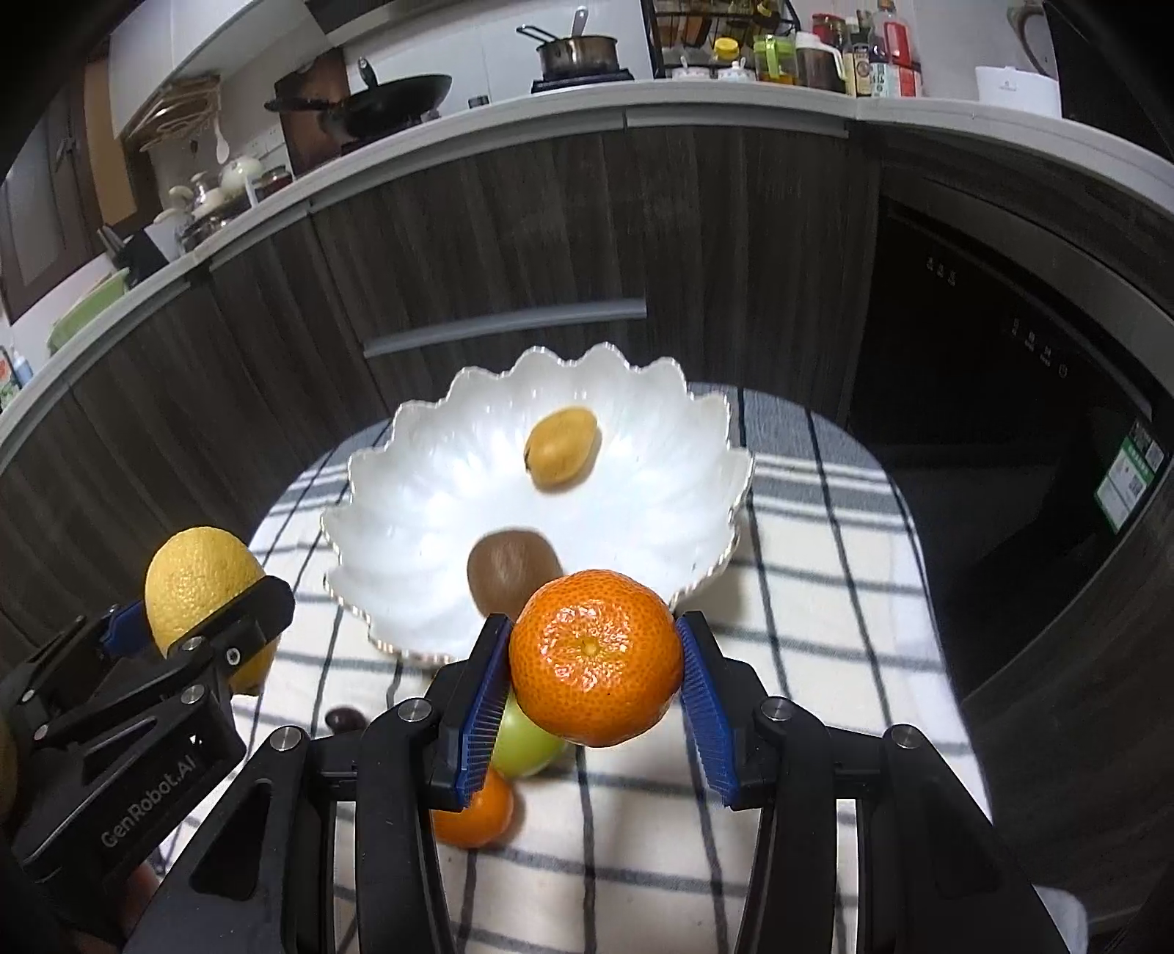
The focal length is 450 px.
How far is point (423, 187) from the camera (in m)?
0.582
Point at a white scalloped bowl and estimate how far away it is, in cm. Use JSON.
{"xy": [658, 501], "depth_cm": 31.8}
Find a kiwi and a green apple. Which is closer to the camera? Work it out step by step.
Kiwi: at (507, 564), depth: about 24.2 cm
Green apple: at (523, 750), depth: about 18.7 cm
Comparison: 18.7 < 24.2
Answer: green apple
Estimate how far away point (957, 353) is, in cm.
40.5
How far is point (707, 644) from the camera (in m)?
0.100
